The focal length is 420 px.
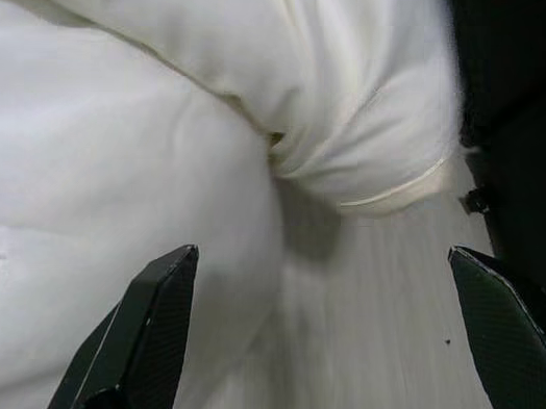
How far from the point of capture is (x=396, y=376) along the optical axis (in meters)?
0.64

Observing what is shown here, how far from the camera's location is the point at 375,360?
638 millimetres

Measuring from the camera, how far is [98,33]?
13.8 centimetres

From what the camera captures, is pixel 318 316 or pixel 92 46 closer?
pixel 92 46

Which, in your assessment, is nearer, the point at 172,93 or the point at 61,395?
the point at 61,395

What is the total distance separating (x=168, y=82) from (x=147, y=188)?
0.04 metres

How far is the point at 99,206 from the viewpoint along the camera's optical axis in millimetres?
129

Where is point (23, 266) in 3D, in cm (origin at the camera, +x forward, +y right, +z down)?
(11.5, -6.6, 1.7)

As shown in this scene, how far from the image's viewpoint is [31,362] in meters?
0.11

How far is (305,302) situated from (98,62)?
0.55m

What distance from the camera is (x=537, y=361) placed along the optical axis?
0.240 feet

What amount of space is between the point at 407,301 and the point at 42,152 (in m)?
0.67

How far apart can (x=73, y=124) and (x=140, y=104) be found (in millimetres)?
21

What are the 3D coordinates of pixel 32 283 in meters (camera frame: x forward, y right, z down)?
(0.116, -0.064, 0.021)

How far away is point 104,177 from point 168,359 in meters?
0.06

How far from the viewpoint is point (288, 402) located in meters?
0.58

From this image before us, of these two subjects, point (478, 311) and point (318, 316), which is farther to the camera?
point (318, 316)

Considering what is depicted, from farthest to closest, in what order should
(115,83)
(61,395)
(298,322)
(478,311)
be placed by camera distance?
1. (298,322)
2. (115,83)
3. (478,311)
4. (61,395)

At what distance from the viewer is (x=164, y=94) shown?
0.14m

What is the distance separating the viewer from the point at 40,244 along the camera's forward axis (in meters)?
0.12

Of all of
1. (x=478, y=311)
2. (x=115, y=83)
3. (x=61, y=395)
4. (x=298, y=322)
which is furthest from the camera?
(x=298, y=322)

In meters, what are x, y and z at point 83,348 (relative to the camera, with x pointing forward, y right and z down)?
(0.077, -0.034, 0.026)

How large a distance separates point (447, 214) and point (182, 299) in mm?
772
